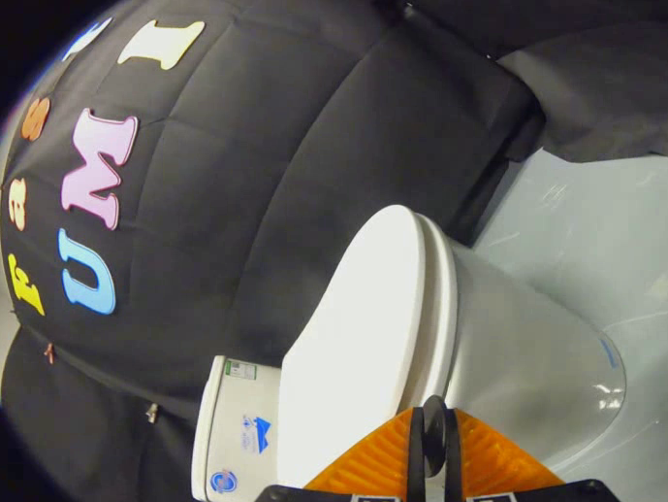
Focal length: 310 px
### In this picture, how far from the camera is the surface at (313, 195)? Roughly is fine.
85 cm

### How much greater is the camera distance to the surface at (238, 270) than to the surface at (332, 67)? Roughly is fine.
26 cm

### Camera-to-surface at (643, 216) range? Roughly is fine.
27 cm

